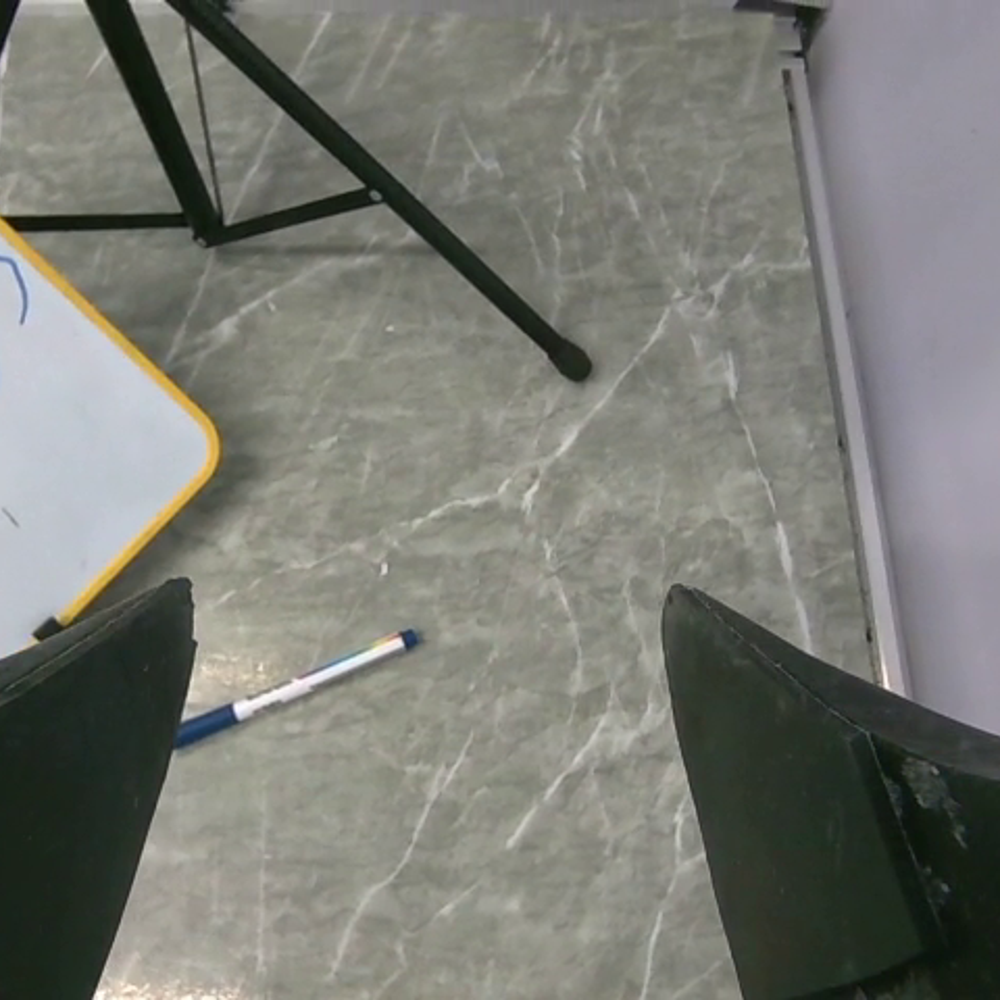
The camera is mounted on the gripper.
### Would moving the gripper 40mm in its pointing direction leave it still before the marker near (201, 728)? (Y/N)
Y

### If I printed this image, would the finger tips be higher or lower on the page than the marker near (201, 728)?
higher

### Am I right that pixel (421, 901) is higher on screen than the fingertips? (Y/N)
N

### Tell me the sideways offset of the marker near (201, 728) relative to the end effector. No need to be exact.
13cm left

